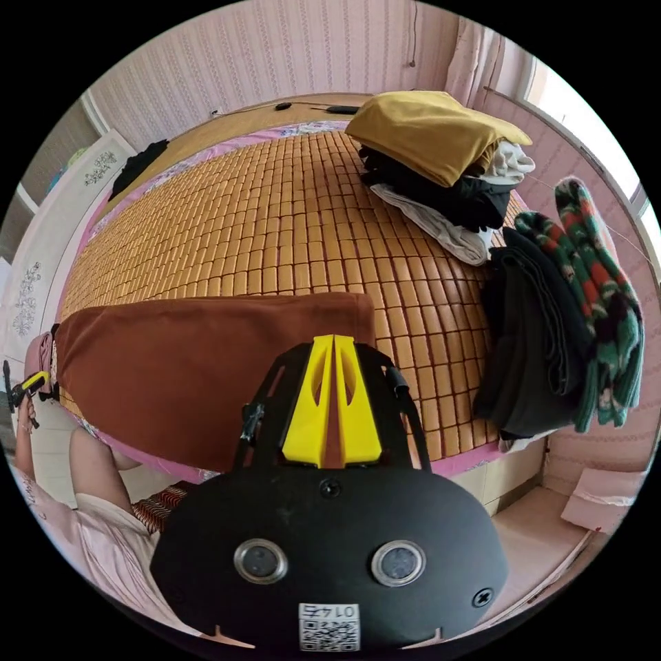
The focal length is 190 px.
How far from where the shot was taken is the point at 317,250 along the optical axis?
26.6 centimetres

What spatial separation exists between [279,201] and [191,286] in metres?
0.222

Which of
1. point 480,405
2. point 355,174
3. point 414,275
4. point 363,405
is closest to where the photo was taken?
point 363,405

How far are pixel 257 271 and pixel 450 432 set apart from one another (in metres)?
0.341

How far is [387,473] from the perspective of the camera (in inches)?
1.82

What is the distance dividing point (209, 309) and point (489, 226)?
43.8 centimetres

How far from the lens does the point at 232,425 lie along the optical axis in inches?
8.10

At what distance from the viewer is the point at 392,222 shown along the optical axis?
27.8 centimetres

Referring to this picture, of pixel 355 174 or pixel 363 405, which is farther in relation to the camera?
pixel 355 174

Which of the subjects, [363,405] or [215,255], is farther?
[215,255]

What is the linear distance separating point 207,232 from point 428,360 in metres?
0.434

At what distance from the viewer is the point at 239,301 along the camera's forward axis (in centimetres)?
24.4

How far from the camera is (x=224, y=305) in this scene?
24.2 cm

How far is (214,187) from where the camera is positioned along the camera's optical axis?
0.341 m

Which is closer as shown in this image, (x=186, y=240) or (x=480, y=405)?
(x=480, y=405)

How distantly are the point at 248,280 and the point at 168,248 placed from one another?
25.6 cm

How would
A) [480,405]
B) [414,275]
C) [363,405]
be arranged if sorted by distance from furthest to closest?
[414,275] → [480,405] → [363,405]

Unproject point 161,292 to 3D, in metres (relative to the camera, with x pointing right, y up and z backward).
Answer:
(-0.316, 0.081, -0.272)

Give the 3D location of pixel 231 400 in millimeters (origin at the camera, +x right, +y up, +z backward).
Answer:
(-123, -79, -213)

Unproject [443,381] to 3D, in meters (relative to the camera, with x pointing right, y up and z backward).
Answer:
(0.139, -0.056, -0.213)

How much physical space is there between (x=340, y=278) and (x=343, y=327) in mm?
72

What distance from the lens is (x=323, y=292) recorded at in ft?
0.818

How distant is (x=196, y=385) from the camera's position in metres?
0.218
